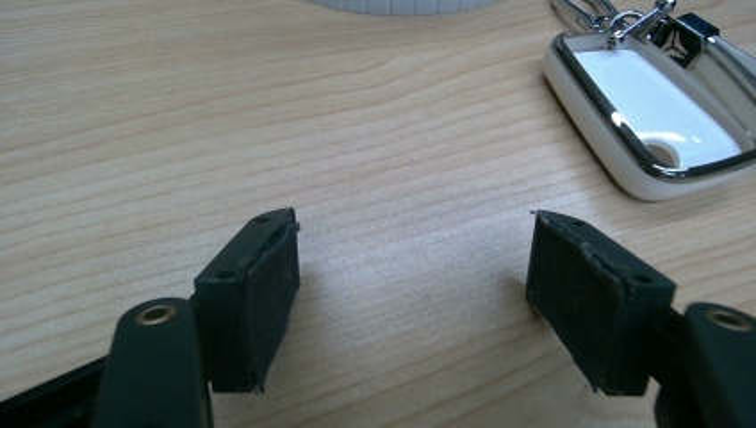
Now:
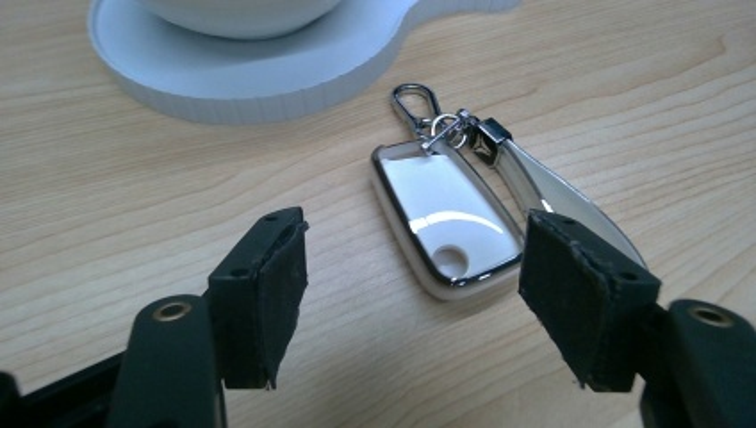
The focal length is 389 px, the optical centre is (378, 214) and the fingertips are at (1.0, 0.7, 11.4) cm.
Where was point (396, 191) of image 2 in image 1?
[592, 79]
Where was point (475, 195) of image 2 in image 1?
[678, 93]
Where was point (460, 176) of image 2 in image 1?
[656, 73]
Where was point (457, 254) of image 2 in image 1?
[663, 150]
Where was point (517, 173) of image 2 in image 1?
[727, 73]
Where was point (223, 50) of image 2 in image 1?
out of view
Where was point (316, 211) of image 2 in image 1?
[481, 102]
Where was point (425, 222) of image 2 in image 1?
[623, 115]
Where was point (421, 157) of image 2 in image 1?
[607, 51]
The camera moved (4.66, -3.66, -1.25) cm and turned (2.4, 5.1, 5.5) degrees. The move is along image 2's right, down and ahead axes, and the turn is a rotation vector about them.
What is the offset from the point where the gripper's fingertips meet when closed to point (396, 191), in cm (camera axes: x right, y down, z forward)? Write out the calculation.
Match in image 1: (592, 79)
Lens distortion: small
Without the rotation = (592, 79) rotated by (-2.4, -5.1, -5.5) degrees = (534, 85)
Parallax in x = 534 − 396 = 138 px
Pixels from centre = 534 − 378 = 156 px
Depth = (focal length × move right − pixels from centre × move ahead) / parallax = (389 × 4.66 − 156 × (-1.25)) / 138 = (1812.74 − (-195)) / 138 = 2007.74 / 138 = 14.5 cm
Right of the camera = (x − centre x) × depth / focal length = (396 − 378) × 14.5 / 389 = 0.7 cm
Down from the camera = (y − centre y) × depth / focal length = (191 − 214) × 14.5 / 389 = -0.9 cm
From the fingertips = (right, down, depth) − fingertips = (0.7, -0.9, 14.5) − (1.0, 0.7, 11.4) = (-0.3, -1.6, 3.1) cm
Between the fingers? no
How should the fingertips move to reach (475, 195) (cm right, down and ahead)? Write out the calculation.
Match in image 1: (678, 93)
Lens distortion: small
Without the rotation = (678, 93) rotated by (-2.4, -5.1, -5.5) degrees = (612, 93)
Parallax in x = 612 − 475 = 137 px
Pixels from centre = 612 − 378 = 234 px
Depth = (focal length × move right − pixels from centre × move ahead) / parallax = (389 × 4.66 − 234 × (-1.25)) / 137 = (1812.74 − (-292.5)) / 137 = 2105.24 / 137 = 15.4 cm
Right of the camera = (x − centre x) × depth / focal length = (475 − 378) × 15.4 / 389 = 3.8 cm
Down from the camera = (y − centre y) × depth / focal length = (195 − 214) × 15.4 / 389 = -0.8 cm
From the fingertips = (right, down, depth) − fingertips = (3.8, -0.8, 15.4) − (1.0, 0.7, 11.4) = (2.8, -1.5, 4.0) cm
Between the fingers? no
